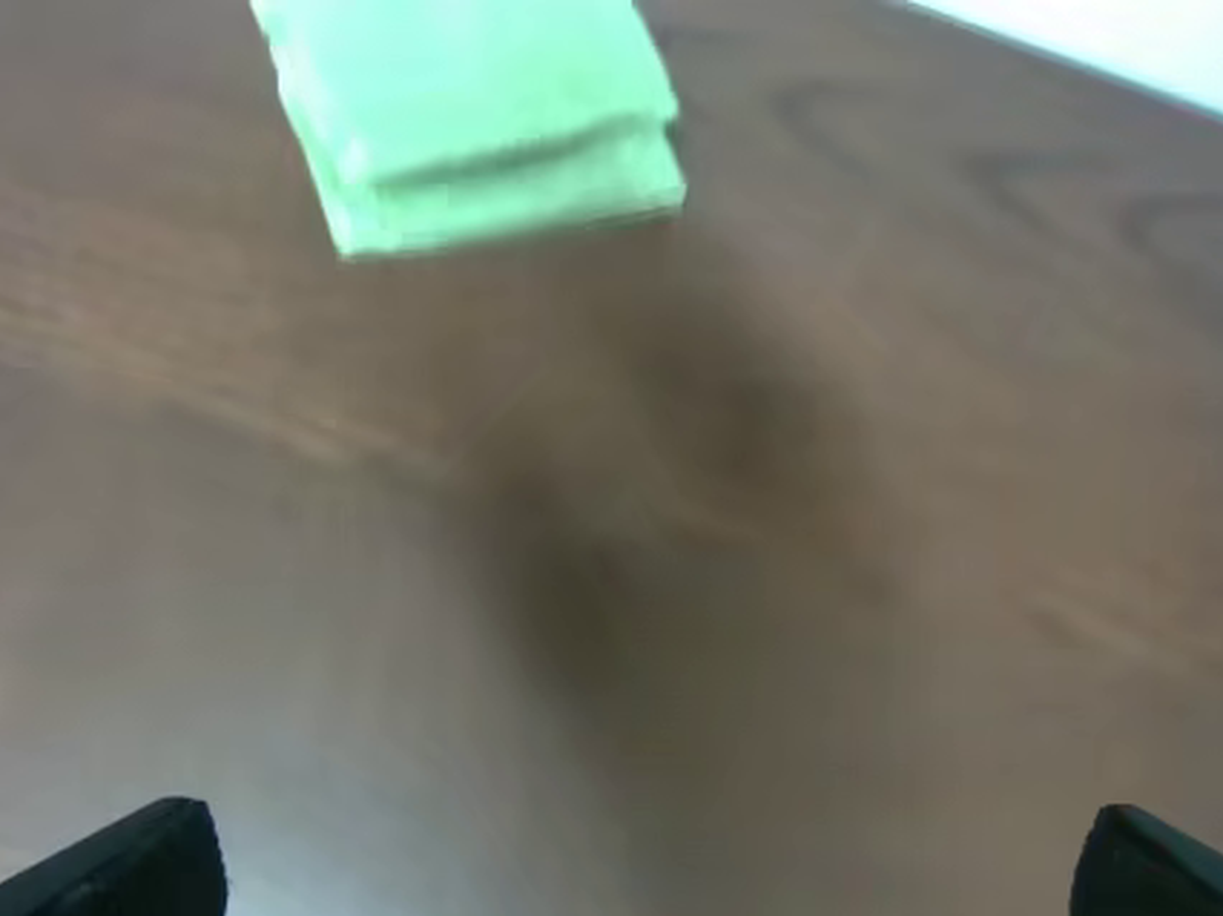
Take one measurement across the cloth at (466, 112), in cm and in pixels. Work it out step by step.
Physical span: about 16.1 cm
Endpoints: (298, 129), (672, 92)
Span in the image = sqrt((672 - 298)^2 + (129 - 92)^2) = 376 px
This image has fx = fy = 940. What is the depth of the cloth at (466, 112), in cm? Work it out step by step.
Distance = focal length * physical span / span in the image = 940 * 16.1 / 376 = 40.3 cm
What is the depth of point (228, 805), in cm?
32.5
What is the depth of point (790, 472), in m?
0.41
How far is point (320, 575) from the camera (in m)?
0.35
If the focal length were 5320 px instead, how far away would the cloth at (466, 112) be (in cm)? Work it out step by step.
Distance = focal length * physical span / span in the image = 5320 * 16.1 / 376 = 227.8 cm
